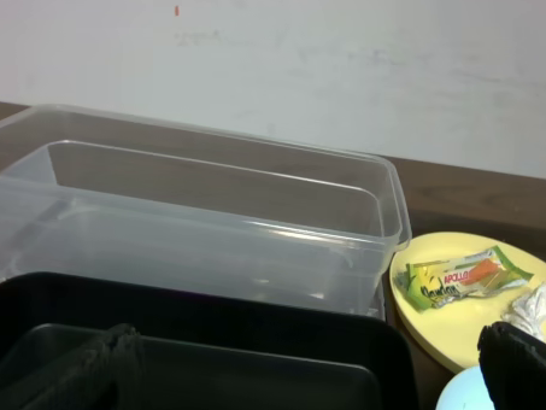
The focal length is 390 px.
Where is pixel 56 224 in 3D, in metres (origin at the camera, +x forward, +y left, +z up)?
(0.275, 0.144, -0.013)

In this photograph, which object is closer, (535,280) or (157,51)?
(535,280)

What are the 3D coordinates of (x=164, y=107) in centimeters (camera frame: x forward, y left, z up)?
(60.8, 16.2, 14.7)

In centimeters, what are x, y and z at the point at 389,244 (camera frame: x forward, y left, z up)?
(23.8, -7.3, -2.4)

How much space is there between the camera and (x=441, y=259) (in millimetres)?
370

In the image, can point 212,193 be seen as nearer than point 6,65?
Yes

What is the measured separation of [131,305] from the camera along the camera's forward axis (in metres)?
0.282

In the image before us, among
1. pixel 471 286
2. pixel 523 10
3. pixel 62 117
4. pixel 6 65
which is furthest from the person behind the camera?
pixel 6 65

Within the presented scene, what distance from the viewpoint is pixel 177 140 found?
38.1 cm

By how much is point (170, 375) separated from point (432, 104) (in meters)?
0.496

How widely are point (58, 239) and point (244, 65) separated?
37.3cm

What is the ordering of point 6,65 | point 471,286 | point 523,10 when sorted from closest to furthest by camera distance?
point 471,286 < point 523,10 < point 6,65

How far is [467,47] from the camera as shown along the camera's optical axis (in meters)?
0.513

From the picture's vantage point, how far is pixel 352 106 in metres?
0.572

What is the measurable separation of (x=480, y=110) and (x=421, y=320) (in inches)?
15.04

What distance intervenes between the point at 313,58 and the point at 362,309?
38.4 centimetres

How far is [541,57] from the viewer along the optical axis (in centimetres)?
50.7

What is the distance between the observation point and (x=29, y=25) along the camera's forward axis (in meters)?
0.572

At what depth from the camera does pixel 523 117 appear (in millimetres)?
551

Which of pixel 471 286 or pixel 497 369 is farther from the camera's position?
pixel 471 286

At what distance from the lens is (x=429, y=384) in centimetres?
26.9

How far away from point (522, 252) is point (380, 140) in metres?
0.280

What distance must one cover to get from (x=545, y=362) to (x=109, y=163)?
402mm
